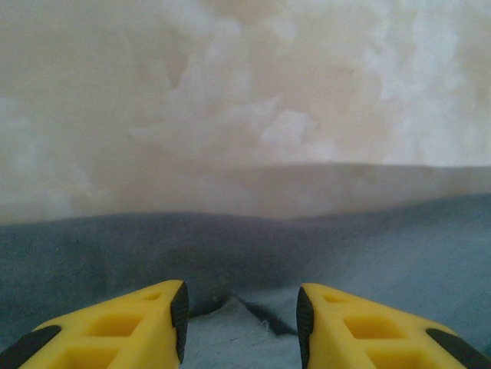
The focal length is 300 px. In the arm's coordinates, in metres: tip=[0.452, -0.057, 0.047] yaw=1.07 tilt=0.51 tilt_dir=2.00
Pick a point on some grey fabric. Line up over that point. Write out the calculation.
Grey fabric: pixel (418, 259)
Where the gripper would land: (221, 270)
Gap right in the image ≈ 0.093 m
Gap up in the image ≈ -0.001 m
Image right, in the arm's axes = (cos(yaw), sin(yaw)) = (cos(1.07), sin(1.07)) = (0.480, 0.877)
Image up, in the arm's axes = (-sin(yaw), cos(yaw)) = (-0.877, 0.480)
Move = gap right × image right + gap up × image up = 0.093 × (0.480, 0.877) + (-0.001) × (-0.877, 0.480) = (0.046, 0.081) m
Goal = tip + move = (0.452, -0.057) + (0.046, 0.081) = (0.498, 0.024) m
Distance to move = √(0.046² + 0.081²) = 0.093 m
Lined up before moving (within 0.02 m)? 0.093 ≥ 0.02, so no
